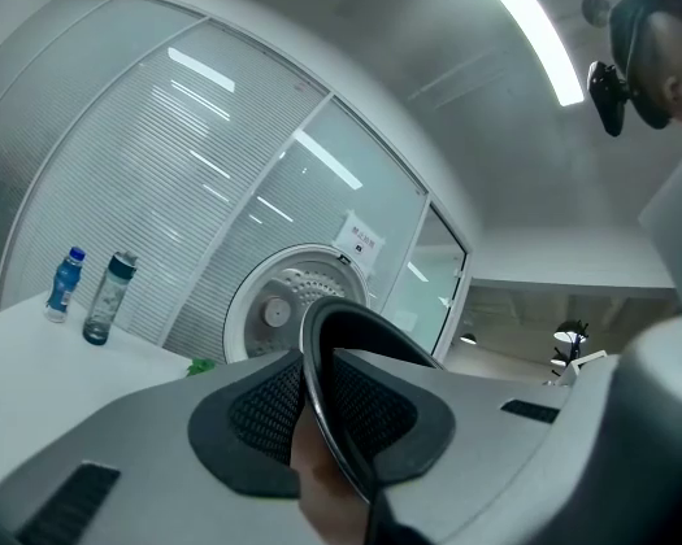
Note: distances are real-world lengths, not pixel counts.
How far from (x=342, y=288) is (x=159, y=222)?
0.887m

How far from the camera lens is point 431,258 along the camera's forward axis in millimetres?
1751

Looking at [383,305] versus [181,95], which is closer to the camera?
[181,95]

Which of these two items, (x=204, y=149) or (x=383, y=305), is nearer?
(x=204, y=149)

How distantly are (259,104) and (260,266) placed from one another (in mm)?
1140

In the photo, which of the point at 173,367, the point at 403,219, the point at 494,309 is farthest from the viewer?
the point at 494,309

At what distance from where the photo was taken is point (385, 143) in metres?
1.269

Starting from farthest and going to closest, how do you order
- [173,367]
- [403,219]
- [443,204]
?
1. [443,204]
2. [403,219]
3. [173,367]

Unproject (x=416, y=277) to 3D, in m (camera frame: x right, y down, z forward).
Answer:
(0.638, 0.044, 1.639)

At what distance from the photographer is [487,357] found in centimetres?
425.8

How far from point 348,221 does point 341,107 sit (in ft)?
2.707

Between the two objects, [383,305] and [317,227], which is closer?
[317,227]

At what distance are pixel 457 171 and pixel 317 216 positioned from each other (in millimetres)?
1785

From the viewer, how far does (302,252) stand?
0.279 meters

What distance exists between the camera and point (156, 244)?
0.646 meters

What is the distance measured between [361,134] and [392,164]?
0.328 m

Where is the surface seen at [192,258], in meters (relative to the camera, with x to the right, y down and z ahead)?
(-0.666, -0.050, 0.742)

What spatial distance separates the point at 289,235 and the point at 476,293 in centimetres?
440.7

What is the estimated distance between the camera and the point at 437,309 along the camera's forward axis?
185.1cm

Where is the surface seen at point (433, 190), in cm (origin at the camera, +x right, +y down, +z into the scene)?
(83.6, -71.5, 159.9)

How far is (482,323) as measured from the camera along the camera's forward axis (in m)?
4.642

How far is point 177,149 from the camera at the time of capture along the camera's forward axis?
631 millimetres

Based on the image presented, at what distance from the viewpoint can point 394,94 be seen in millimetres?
1328
